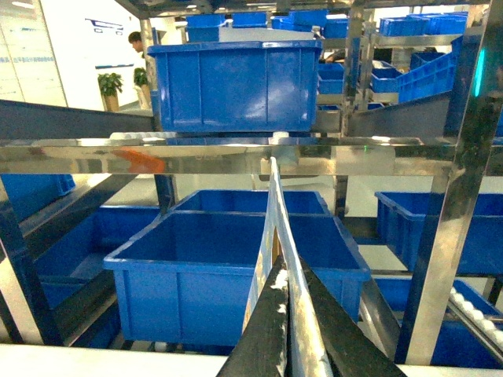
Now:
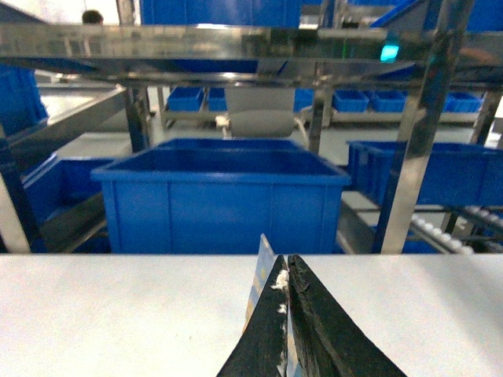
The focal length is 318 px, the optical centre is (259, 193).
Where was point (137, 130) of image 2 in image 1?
[163, 185]
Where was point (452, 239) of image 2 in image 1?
[495, 330]
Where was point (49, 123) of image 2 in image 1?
[73, 198]
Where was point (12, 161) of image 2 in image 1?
[27, 256]
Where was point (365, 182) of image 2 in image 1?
[395, 241]
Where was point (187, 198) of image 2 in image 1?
[196, 288]
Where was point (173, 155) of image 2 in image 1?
[193, 219]
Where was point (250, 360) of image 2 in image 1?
on the gripper
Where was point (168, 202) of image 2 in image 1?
[177, 292]
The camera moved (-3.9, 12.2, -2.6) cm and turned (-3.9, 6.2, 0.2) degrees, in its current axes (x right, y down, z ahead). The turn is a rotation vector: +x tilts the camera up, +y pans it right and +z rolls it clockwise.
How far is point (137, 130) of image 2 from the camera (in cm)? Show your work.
Same point in image 1: (163, 185)
Lens distortion: small
With the camera's turn undone = (163, 185) rotated by (3.9, -6.2, -0.2) degrees = (123, 163)
Disparity in y = 163 - 130 = 33 px
Pixels from centre = 163 - 193 = -30 px
Depth = (focal length · move down - pixels from centre · move ahead) / disparity = (318 · 12.2 - (-30) · (-2.6)) / 33 = (3879.6 - 78) / 33 = 3801.6 / 33 = 115.2 cm
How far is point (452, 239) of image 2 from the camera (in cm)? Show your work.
Same point in image 1: (495, 330)
Lens distortion: small
With the camera's turn undone = (495, 330) rotated by (3.9, -6.2, -0.2) degrees = (441, 296)
Disparity in y = 296 - 239 = 57 px
Pixels from centre = 296 - 193 = 103 px
Depth = (focal length · move down - pixels from centre · move ahead) / disparity = (318 · 12.2 - 103 · (-2.6)) / 57 = (3879.6 - (-267.8)) / 57 = 4147.4 / 57 = 72.8 cm
